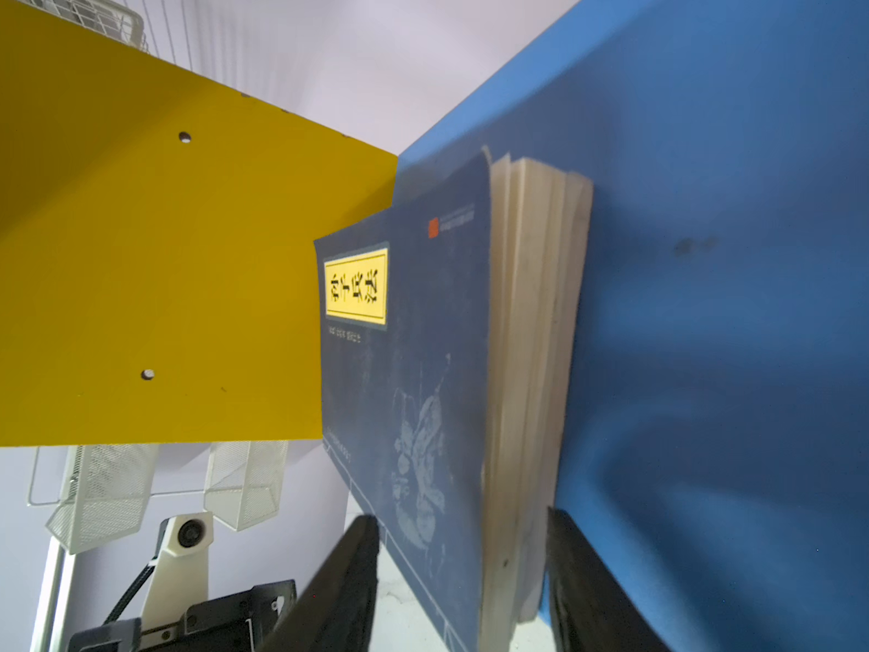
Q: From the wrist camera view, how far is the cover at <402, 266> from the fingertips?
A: 88 mm, roughly.
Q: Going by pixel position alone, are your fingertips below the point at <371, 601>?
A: No.
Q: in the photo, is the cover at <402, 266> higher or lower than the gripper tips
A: The cover at <402, 266> is higher in the photo.
